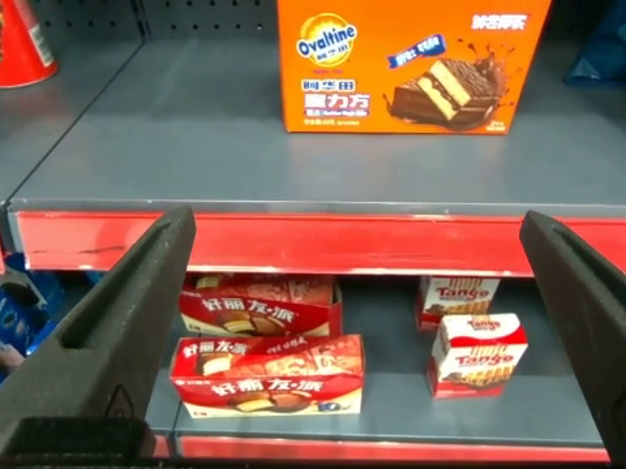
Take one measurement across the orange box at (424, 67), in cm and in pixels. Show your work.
Real size ≈ 17.4 cm
Endpoints: (282, 67), (528, 67)
Size in the image = 528 − 282 = 246 px
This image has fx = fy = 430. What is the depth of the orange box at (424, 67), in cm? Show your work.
Depth = focal length × real size / size in the image = 430 × 17.4 / 246 = 30.4 cm
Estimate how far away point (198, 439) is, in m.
0.579
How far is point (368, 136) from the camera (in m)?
0.343
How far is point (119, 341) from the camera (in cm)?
7.8
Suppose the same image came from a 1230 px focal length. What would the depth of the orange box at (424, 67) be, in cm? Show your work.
Depth = focal length × real size / size in the image = 1230 × 17.4 / 246 = 87.0 cm
